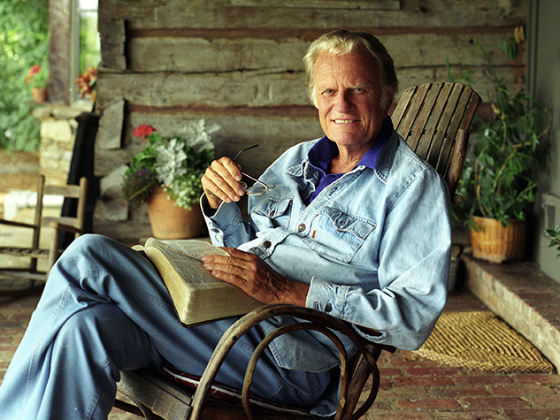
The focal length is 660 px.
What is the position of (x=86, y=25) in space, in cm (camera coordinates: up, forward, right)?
(215, 770, -226)

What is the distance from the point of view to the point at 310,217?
1980 mm

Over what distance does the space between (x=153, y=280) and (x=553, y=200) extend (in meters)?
2.88

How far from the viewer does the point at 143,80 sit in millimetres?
4645

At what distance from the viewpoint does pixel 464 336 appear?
3.46m

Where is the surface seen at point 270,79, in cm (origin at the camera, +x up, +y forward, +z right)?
(91, 460, -7)

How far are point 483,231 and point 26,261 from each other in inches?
135

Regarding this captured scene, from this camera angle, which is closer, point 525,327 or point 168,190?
point 525,327

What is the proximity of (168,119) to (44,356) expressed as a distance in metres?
3.25

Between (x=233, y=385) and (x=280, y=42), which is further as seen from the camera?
(x=280, y=42)

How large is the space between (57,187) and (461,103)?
300 cm

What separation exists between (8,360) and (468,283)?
288 cm

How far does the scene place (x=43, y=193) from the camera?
14.8 ft

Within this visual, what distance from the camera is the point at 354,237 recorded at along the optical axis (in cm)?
187

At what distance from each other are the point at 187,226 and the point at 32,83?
5.56 m

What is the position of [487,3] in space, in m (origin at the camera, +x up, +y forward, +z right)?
(1.41, 4.48, 1.41)

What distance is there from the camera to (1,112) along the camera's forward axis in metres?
10.7

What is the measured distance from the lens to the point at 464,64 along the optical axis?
14.9 feet

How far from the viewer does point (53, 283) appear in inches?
67.1

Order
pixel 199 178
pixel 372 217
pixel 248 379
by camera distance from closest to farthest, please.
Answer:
pixel 248 379
pixel 372 217
pixel 199 178

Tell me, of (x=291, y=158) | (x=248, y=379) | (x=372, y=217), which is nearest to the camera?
(x=248, y=379)

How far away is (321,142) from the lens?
7.13 feet

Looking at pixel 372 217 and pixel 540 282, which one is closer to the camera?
pixel 372 217
